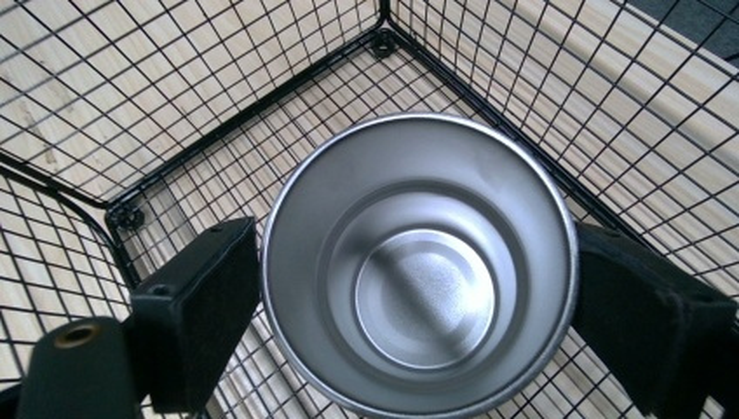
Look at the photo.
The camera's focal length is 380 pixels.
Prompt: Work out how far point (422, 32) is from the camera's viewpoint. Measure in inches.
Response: Approx. 9.2 inches

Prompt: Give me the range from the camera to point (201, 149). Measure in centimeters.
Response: Approx. 21.8 centimeters

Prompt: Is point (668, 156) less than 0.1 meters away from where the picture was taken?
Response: No

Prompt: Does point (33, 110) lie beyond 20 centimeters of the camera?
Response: Yes

